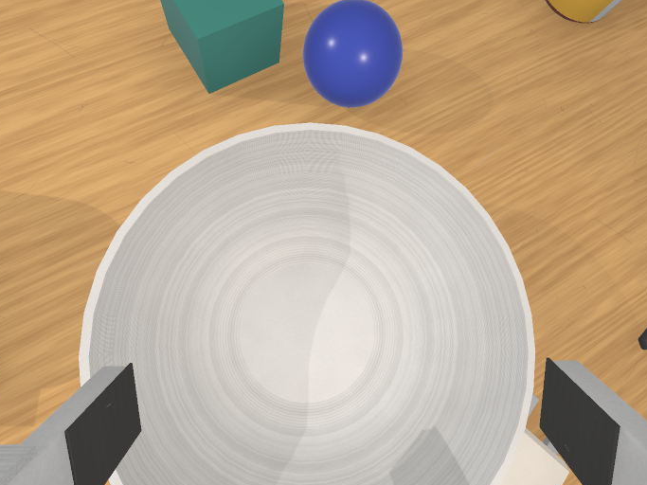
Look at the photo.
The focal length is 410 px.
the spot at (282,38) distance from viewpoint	9.2 inches
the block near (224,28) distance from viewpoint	7.2 inches
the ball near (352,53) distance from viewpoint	7.3 inches
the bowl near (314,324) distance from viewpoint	7.9 inches
